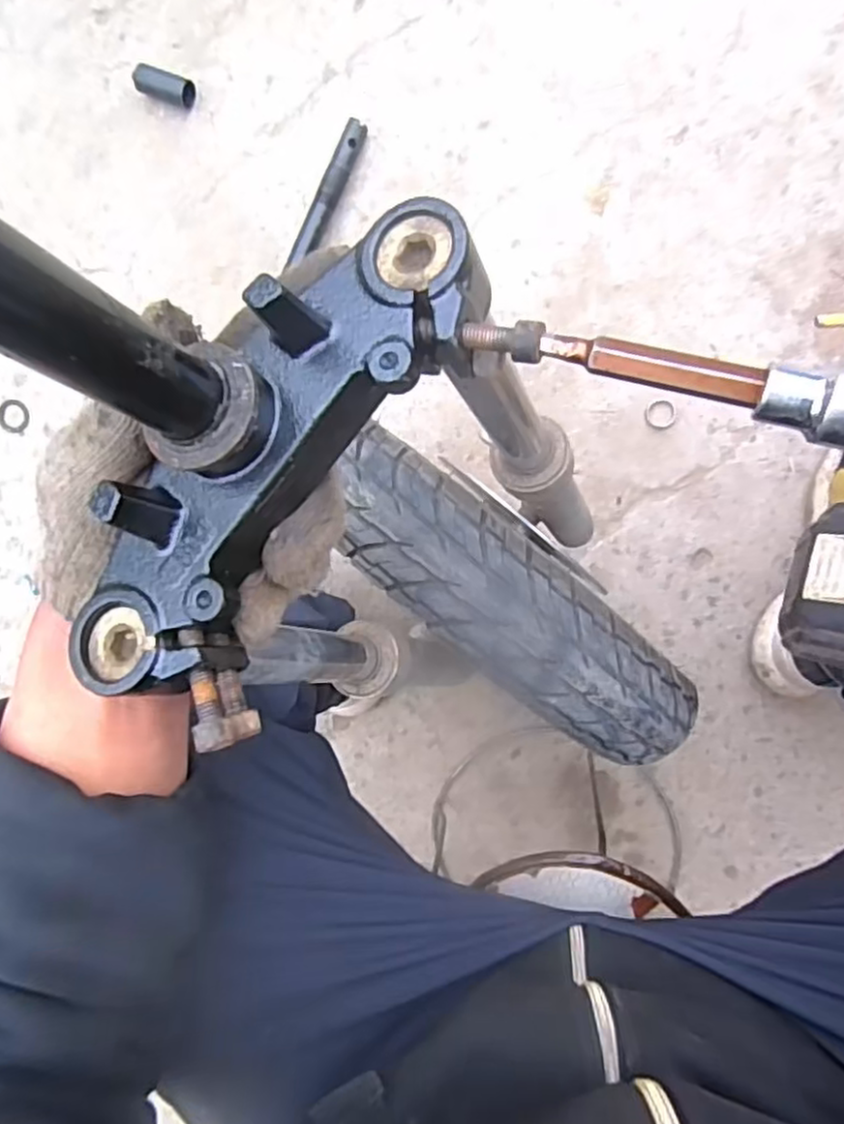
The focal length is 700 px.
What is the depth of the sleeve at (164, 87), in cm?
76.5
